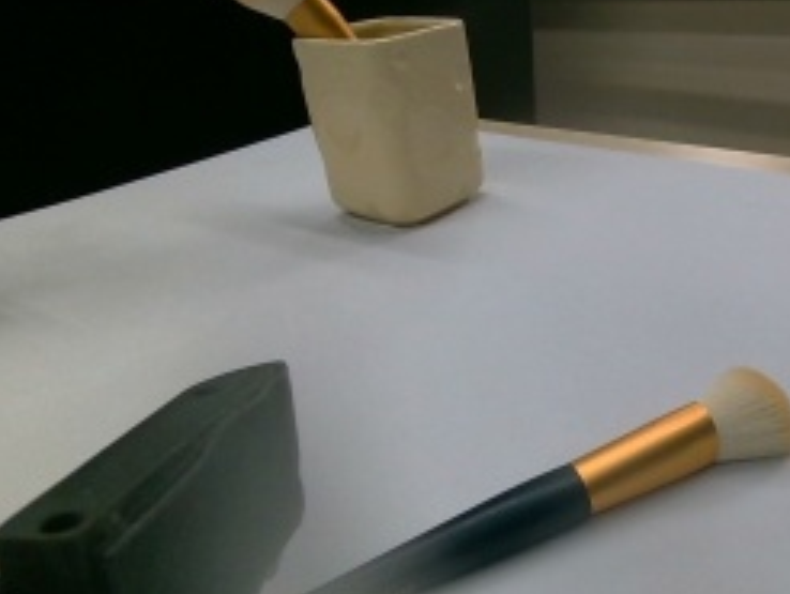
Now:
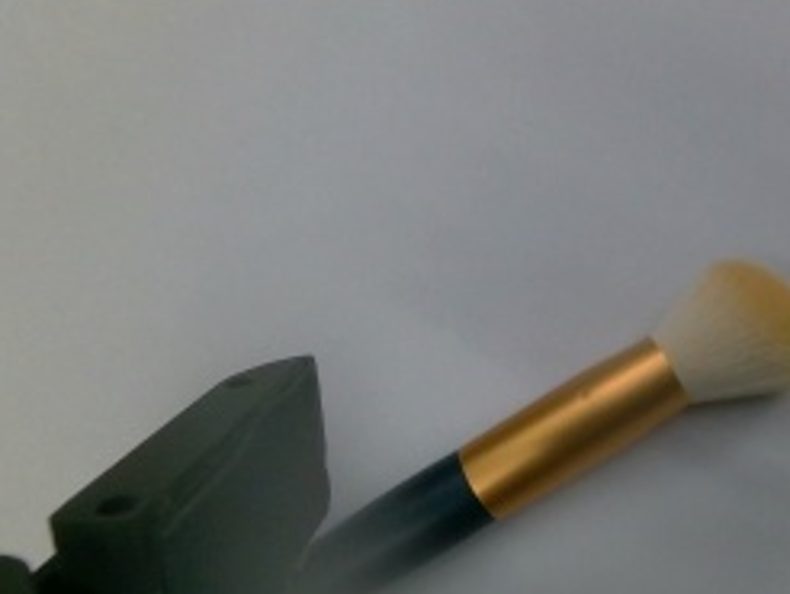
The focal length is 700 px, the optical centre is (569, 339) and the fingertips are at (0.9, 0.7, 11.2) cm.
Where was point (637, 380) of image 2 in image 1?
[688, 422]
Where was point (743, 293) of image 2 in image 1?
[751, 379]
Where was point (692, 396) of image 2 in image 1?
[720, 451]
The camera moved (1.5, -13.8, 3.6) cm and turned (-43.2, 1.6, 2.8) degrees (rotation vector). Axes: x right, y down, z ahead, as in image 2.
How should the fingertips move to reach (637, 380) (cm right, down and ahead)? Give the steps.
In image 1: (688, 422)
Lens distortion: small
With the camera's turn undone = (688, 422) rotated by (43.2, -1.6, -2.8) degrees = (682, -184)
Shift in y = -184 - 380 = -564 px
Pixels from centre = -184 - 339 = -523 px
Depth = (focal length × move down - pixels from centre × move ahead) / shift = (700 × (-13.8) - (-523) × 3.6) / (-564) = (-9660 - (-1882.8)) / (-564) = -7777.2 / (-564) = 13.8 cm
Right of the camera = (x - centre x) × depth / focal length = (637 - 569) × 13.8 / 700 = 1.3 cm
Down from the camera = (y - centre y) × depth / focal length = (380 - 339) × 13.8 / 700 = 0.8 cm
Offset = (right, down, depth) - fingertips = (1.3, 0.8, 13.8) - (0.9, 0.7, 11.2) = (0.4, 0.1, 2.6) cm
Is that point where the fingertips would close? no
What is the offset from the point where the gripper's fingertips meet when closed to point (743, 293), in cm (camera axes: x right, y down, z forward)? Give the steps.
In image 1: (751, 379)
Lens distortion: small
With the camera's turn undone = (751, 379) rotated by (43.2, -1.6, -2.8) degrees = (768, -258)
Shift in y = -258 - 293 = -551 px
Pixels from centre = -258 - 339 = -597 px
Depth = (focal length × move down - pixels from centre × move ahead) / shift = (700 × (-13.8) - (-597) × 3.6) / (-551) = (-9660 - (-2149.2)) / (-551) = -7510.8 / (-551) = 13.6 cm
Right of the camera = (x - centre x) × depth / focal length = (743 - 569) × 13.6 / 700 = 3.4 cm
Down from the camera = (y - centre y) × depth / focal length = (293 - 339) × 13.6 / 700 = -0.9 cm
Offset = (right, down, depth) - fingertips = (3.4, -0.9, 13.6) - (0.9, 0.7, 11.2) = (2.5, -1.6, 2.4) cm
Is that point where the fingertips would close? no
